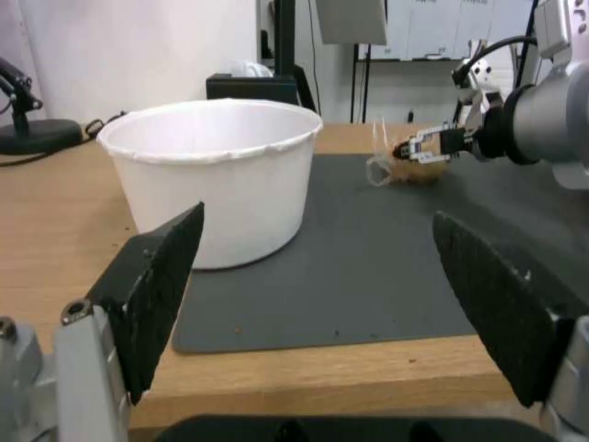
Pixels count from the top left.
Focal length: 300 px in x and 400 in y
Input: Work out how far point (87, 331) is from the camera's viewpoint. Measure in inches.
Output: 2.7 inches
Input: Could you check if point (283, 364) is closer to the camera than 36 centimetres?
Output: yes
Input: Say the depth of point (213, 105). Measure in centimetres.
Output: 42.0 centimetres
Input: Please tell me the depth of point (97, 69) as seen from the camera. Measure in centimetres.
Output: 73.1 centimetres
